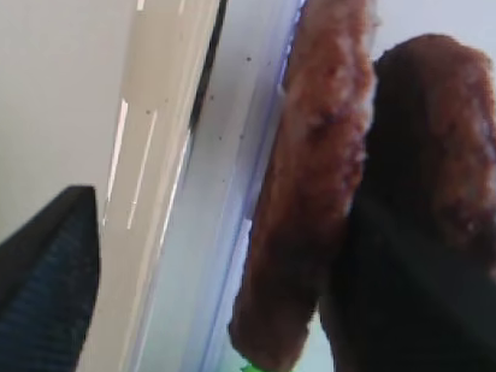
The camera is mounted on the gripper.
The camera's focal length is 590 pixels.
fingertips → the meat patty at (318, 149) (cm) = 3.2
